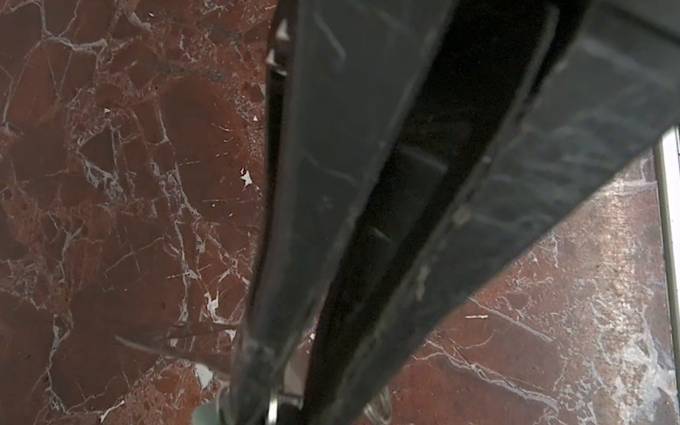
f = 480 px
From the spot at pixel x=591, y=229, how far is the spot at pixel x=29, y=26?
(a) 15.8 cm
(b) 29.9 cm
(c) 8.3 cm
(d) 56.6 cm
(d)
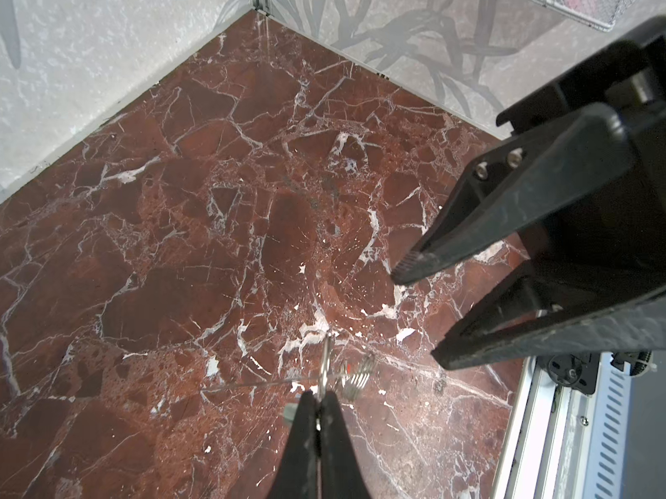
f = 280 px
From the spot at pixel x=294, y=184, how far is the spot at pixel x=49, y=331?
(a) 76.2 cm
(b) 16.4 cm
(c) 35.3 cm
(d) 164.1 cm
(c)
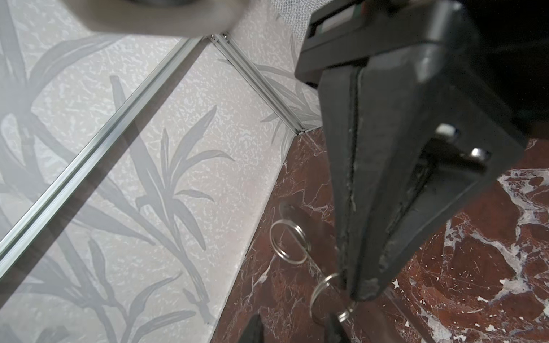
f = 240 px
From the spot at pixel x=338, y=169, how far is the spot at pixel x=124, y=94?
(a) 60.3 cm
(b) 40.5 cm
(a)
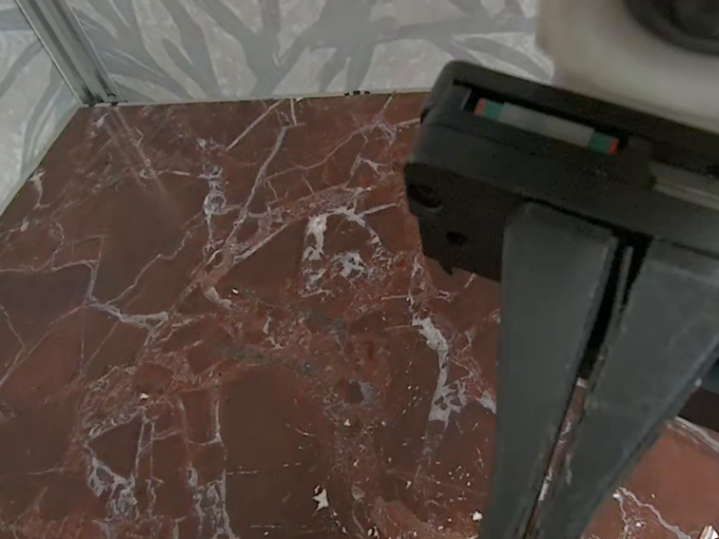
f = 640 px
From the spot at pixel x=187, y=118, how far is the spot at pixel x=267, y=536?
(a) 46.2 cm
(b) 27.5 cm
(a)
